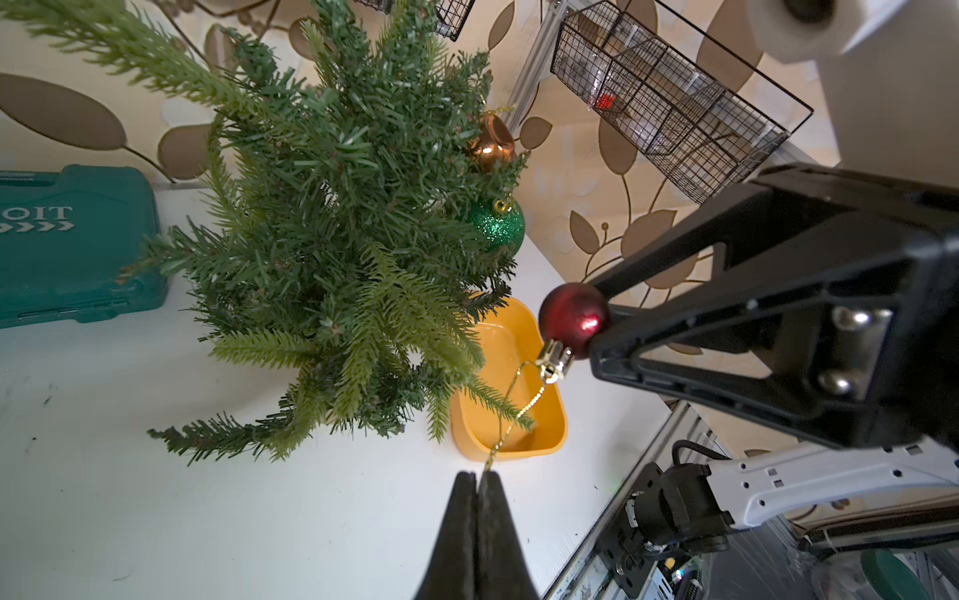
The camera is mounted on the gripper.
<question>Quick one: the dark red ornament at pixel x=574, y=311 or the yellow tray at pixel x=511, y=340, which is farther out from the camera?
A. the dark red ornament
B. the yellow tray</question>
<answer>B. the yellow tray</answer>
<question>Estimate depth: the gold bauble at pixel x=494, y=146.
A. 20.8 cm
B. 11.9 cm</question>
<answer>A. 20.8 cm</answer>
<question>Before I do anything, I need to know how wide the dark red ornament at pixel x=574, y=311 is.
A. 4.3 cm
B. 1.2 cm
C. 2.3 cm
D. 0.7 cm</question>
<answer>C. 2.3 cm</answer>
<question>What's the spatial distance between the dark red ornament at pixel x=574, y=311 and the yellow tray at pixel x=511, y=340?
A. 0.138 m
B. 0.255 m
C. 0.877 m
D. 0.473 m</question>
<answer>D. 0.473 m</answer>
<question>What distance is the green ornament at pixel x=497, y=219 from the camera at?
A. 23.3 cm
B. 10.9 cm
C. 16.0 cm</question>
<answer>A. 23.3 cm</answer>
